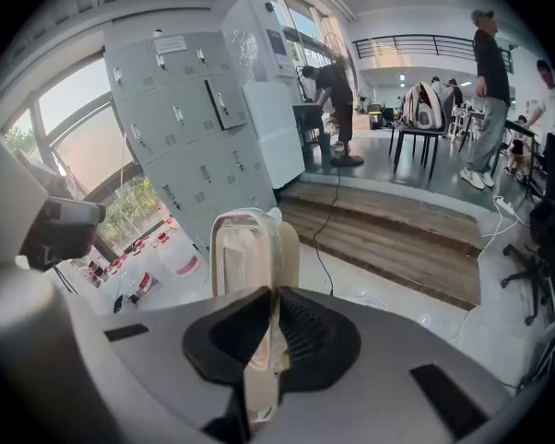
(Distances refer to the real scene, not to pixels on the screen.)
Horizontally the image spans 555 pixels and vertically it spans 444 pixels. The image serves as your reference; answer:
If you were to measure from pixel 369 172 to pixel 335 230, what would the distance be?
2.465 feet

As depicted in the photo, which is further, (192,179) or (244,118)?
(244,118)

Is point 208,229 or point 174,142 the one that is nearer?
point 174,142

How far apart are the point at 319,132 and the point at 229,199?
1791 millimetres

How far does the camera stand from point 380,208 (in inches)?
35.80

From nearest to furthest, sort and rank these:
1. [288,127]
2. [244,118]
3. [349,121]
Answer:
[244,118], [288,127], [349,121]

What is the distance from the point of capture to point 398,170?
3.538 feet

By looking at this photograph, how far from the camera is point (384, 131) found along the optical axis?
272.3cm

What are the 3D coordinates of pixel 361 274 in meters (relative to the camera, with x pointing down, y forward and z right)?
(0.334, 0.783, 0.537)

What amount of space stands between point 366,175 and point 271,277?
1438mm

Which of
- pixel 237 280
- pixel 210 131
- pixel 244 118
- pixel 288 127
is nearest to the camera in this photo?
pixel 237 280

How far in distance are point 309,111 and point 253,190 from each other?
1386 mm

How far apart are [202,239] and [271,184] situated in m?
0.84

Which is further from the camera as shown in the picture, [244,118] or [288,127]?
[288,127]

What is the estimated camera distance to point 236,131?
0.98 meters

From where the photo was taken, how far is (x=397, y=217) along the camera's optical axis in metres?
0.79

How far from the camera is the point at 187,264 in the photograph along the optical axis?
0.93 metres

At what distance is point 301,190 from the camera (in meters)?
1.45

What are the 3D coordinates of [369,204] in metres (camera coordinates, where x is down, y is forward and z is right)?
(-0.140, 0.985, 0.726)

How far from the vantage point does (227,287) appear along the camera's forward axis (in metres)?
0.16

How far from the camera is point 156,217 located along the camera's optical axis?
1331 millimetres

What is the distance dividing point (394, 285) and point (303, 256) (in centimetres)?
63.7

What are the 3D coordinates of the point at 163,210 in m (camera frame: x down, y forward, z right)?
(-0.112, 1.168, -1.140)
